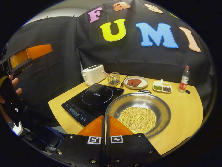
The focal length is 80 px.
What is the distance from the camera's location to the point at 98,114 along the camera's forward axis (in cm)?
30.0

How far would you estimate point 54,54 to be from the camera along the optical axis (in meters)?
0.877

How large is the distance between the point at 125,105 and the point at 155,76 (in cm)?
49.1

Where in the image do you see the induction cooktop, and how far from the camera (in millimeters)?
[92, 99], 410 millimeters

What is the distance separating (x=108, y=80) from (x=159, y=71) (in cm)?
48.7

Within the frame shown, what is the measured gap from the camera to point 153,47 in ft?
1.660

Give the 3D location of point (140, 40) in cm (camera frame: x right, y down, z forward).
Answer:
(28.1, -44.4, 54.9)

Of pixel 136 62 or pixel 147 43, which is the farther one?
pixel 136 62

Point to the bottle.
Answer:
[184,79]

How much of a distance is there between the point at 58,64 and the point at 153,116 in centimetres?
139.4

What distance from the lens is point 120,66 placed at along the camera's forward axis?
31.36 inches

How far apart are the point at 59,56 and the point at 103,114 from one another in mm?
1212

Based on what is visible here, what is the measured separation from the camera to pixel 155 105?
29.5 cm

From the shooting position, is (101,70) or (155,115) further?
(101,70)

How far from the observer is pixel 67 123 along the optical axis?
0.948ft

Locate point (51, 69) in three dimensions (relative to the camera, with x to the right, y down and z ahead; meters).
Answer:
(-0.951, -0.273, 0.903)

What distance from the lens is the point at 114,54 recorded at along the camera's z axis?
2.496 feet

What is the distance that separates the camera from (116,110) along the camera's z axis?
0.319m

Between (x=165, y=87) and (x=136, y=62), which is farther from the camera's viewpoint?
(x=136, y=62)
